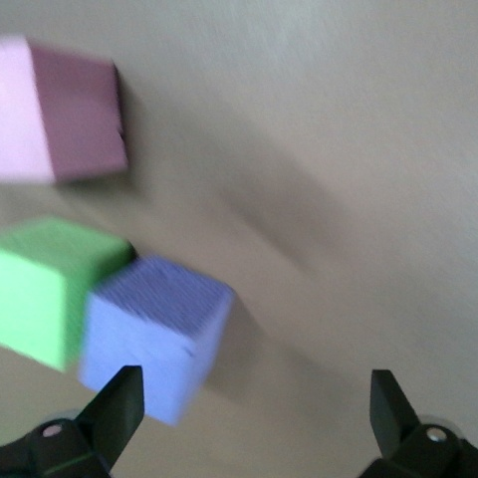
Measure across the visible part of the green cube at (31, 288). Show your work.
True span ≈ 8.5 cm
Endpoints: (6, 347), (61, 219)
Span in pixels = sqrt((61 - 6)^2 + (347 - 219)^2) = 139 px
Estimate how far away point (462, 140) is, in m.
0.197
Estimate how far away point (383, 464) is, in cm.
8.5
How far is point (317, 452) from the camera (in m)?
0.275
